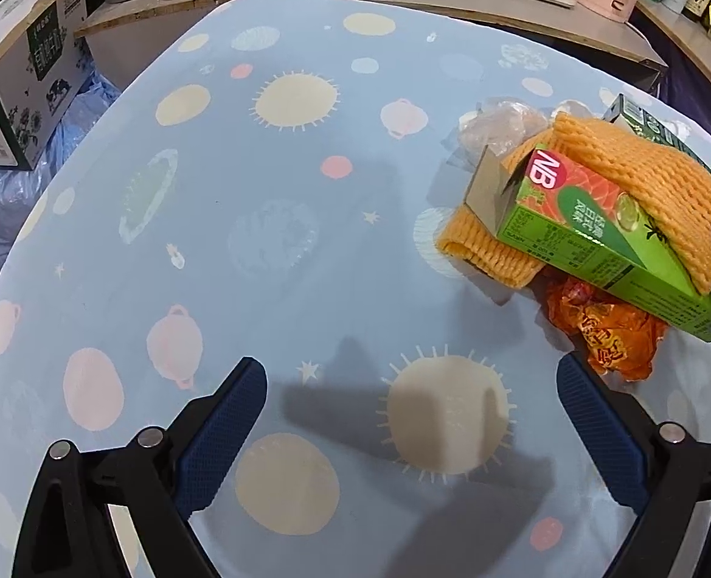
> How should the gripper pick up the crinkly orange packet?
Gently, without crushing or tearing it
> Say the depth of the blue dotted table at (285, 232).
About 207 mm.
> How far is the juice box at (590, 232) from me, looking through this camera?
134 mm, roughly.
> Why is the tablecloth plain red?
It isn't; it's light blue with a printed pattern
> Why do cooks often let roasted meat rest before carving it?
Resting helps the meat keep more of its juices when it is cut.
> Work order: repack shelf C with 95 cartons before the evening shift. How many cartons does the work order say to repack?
95 cartons
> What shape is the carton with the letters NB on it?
A rectangular box
